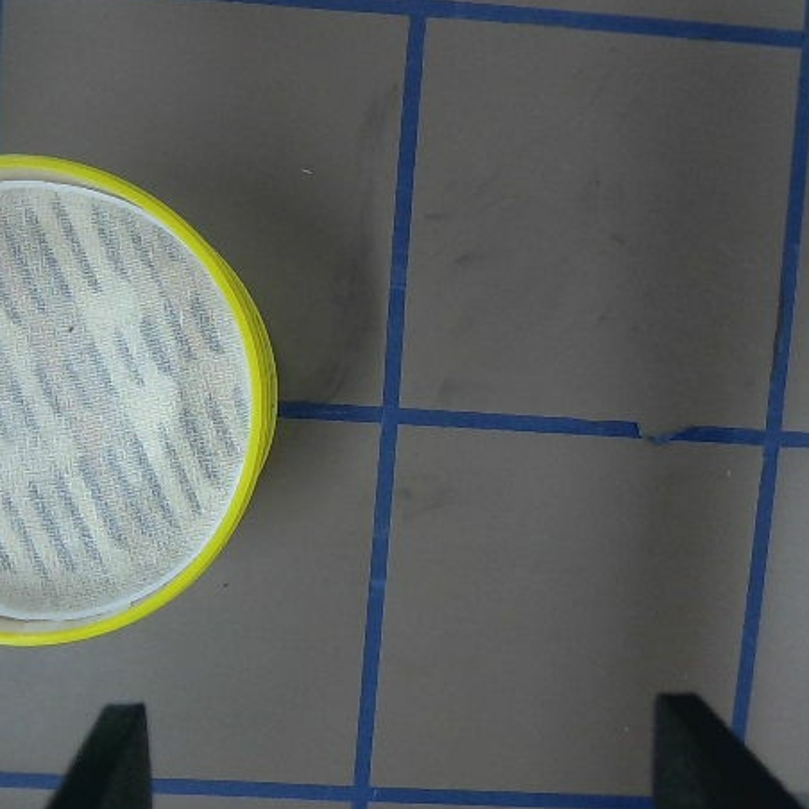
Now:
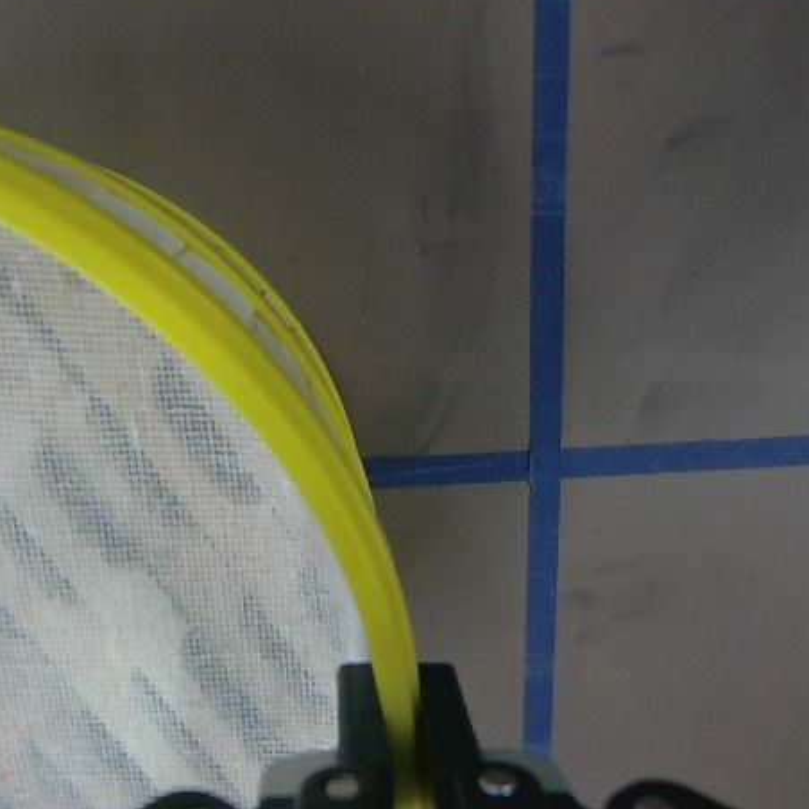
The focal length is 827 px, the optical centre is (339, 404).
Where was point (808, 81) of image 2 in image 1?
[523, 239]
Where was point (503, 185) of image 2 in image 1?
[377, 271]
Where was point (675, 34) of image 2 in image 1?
[461, 211]
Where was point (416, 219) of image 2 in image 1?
[333, 282]
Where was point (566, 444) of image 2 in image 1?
[401, 405]
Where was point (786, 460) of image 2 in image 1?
[515, 427]
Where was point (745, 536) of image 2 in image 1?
[494, 467]
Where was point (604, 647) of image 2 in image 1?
[416, 524]
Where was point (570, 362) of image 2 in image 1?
[405, 362]
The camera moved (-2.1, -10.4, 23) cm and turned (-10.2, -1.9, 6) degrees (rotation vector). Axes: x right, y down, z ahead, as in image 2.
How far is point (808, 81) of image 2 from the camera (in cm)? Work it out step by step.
Match in image 1: (523, 239)
Lens distortion: small
Without the rotation = (523, 239) rotated by (10.2, 1.9, -6) degrees = (536, 55)
Parallax in x = 536 − 808 = -272 px
Pixels from centre = 536 − 339 = 197 px
Depth = (focal length × move right − pixels from centre × move ahead) ÷ parallax = (827 × (-2.1) − 197 × 23) ÷ (-272) = (-1736.7 − 4531) ÷ (-272) = -6267.7 ÷ (-272) = 23.0 cm
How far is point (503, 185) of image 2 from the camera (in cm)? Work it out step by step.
Match in image 1: (377, 271)
Lens distortion: small
Without the rotation = (377, 271) rotated by (10.2, 1.9, -6) degrees = (384, 109)
Parallax in x = 384 − 503 = -119 px
Pixels from centre = 384 − 339 = 45 px
Depth = (focal length × move right − pixels from centre × move ahead) ÷ parallax = (827 × (-2.1) − 45 × 23) ÷ (-119) = (-1736.7 − 1035) ÷ (-119) = -2771.7 ÷ (-119) = 23.3 cm
